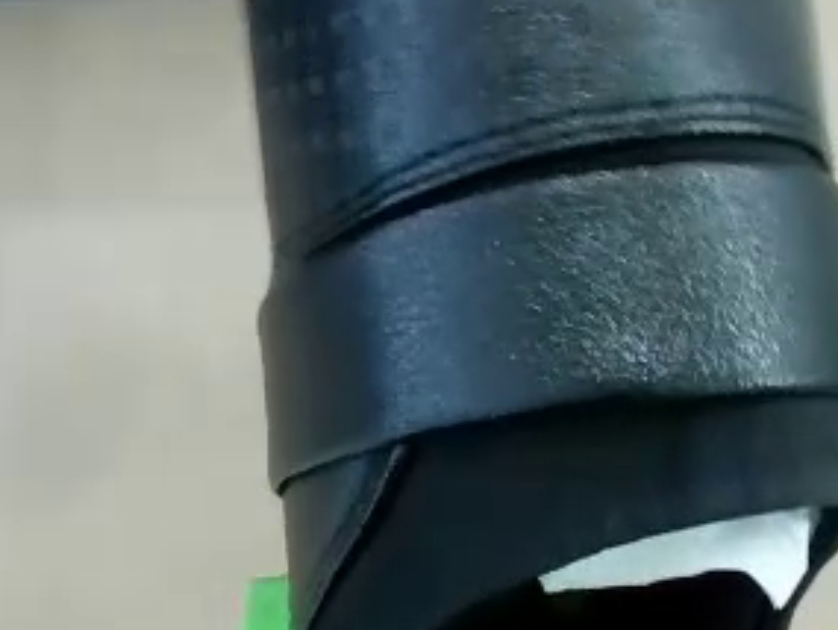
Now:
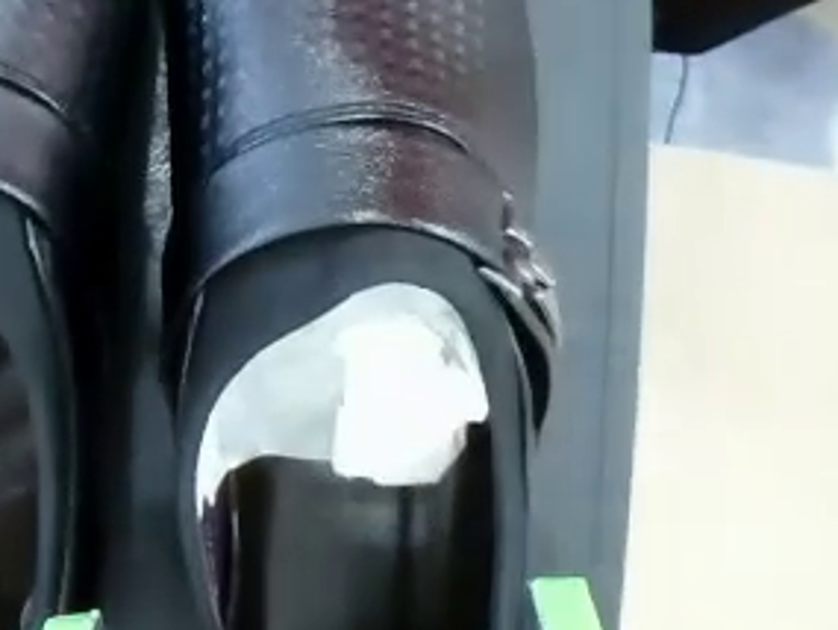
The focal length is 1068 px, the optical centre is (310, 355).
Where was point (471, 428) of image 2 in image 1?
moved
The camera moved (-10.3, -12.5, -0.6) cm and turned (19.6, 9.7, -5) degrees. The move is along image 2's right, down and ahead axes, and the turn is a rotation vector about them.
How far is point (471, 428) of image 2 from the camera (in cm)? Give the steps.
Same point in image 1: it moved, so can't triangulate
Estimated depth ≈ 15.8 cm
